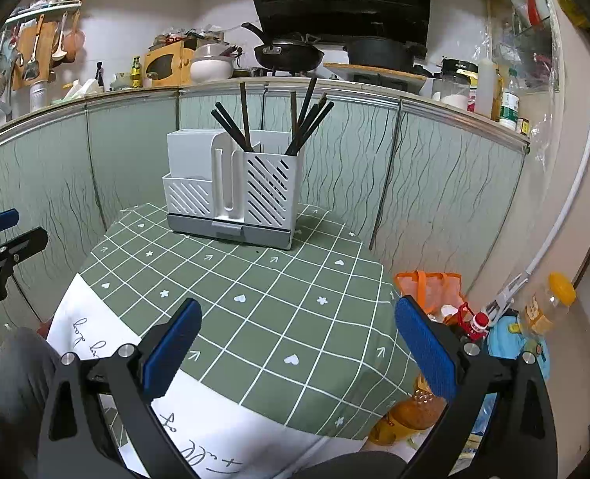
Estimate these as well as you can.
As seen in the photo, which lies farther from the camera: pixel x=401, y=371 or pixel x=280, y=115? pixel x=280, y=115
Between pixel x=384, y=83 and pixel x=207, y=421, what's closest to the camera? pixel x=207, y=421
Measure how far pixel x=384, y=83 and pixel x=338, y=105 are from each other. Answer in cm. 38.0
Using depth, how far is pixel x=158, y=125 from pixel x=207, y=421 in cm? 104.5
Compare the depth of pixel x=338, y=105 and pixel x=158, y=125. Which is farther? pixel x=158, y=125
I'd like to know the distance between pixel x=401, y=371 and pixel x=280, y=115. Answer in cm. 77.9
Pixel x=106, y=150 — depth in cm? 62.8
